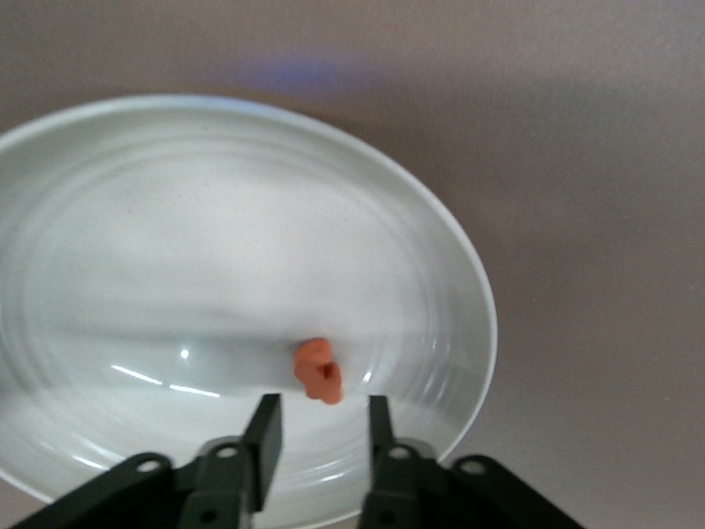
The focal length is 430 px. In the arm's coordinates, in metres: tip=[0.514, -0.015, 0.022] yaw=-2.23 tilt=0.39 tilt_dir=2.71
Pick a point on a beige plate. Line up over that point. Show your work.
Beige plate: pixel (132, 254)
Going straight down, the gripper lands at: (325, 399)
Gap right in the image ≈ -0.065 m
Gap up in the image ≈ 0.065 m
Image right, in the arm's axes = (cos(yaw), sin(yaw)) = (cos(-2.23), sin(-2.23)) = (-0.612, -0.790)
Image up, in the arm's axes = (-sin(yaw), cos(yaw)) = (0.790, -0.612)
Move = gap right × image right + gap up × image up = -0.065 × (-0.612, -0.790) + 0.065 × (0.790, -0.612) = (0.091, 0.012) m
Goal = tip + move = (0.514, -0.015) + (0.091, 0.012) = (0.605, -0.003) m
Distance to move = √(0.091² + 0.012²) = 0.092 m
Lined up before the move (within 0.02 m)? 0.092 ≥ 0.02, so no
